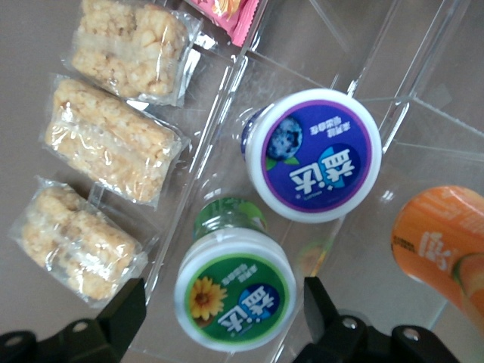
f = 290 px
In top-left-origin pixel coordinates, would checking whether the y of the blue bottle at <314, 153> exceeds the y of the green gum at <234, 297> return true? No
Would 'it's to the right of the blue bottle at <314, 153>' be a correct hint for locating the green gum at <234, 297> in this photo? No
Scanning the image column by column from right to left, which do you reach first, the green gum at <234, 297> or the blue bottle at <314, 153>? The blue bottle
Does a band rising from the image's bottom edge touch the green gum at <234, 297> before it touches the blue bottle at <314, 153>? Yes
